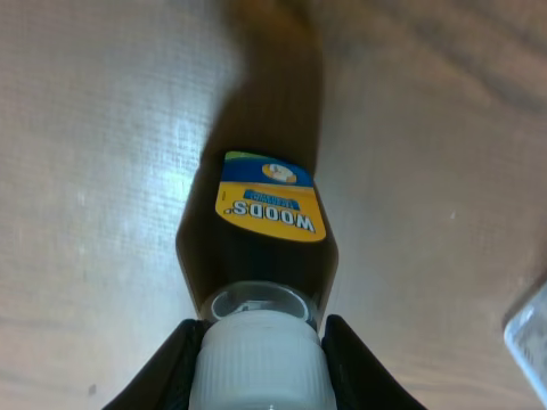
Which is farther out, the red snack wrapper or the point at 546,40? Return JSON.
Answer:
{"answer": null}
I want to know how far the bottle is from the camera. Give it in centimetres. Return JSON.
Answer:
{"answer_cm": 11.0}
